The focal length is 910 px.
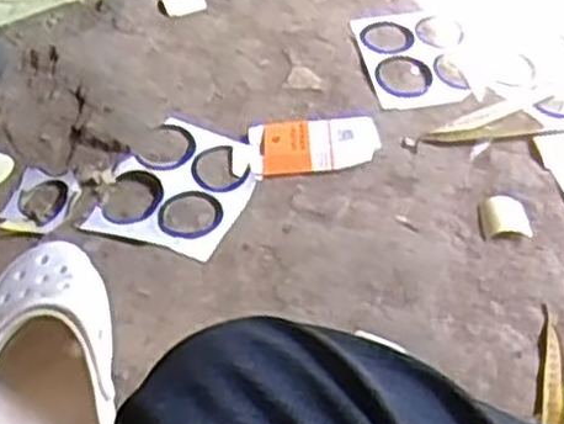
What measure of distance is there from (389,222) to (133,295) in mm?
224

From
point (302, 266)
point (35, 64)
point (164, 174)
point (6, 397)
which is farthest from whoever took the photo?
point (35, 64)

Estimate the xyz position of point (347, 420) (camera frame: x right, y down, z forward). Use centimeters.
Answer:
(3.0, 9.4, 41.9)

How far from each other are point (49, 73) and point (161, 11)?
0.139 m

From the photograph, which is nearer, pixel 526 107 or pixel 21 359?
pixel 21 359

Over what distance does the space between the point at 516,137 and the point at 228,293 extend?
31.3 cm

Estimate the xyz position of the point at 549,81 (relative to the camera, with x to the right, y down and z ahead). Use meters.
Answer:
(0.268, -0.130, 0.900)

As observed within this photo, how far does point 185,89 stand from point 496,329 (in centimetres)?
40.0

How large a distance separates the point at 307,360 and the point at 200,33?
23.15 inches

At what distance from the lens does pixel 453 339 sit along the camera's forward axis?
711 mm

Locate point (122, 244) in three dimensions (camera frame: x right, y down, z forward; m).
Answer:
(-0.136, 0.028, 0.787)

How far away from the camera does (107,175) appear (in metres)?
0.848

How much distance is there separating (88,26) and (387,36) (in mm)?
322

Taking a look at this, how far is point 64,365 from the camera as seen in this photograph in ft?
2.195

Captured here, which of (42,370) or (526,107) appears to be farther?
(526,107)

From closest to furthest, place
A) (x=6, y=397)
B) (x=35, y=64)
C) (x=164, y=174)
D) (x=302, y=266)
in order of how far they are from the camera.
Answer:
(x=6, y=397)
(x=302, y=266)
(x=164, y=174)
(x=35, y=64)

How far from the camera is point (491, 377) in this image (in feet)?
2.261

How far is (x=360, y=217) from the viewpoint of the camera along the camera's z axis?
0.797m

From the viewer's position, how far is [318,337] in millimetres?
458

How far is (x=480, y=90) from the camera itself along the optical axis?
2.937 ft

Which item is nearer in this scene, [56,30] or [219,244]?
[219,244]

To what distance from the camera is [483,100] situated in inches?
35.09

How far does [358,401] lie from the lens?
1.393 feet
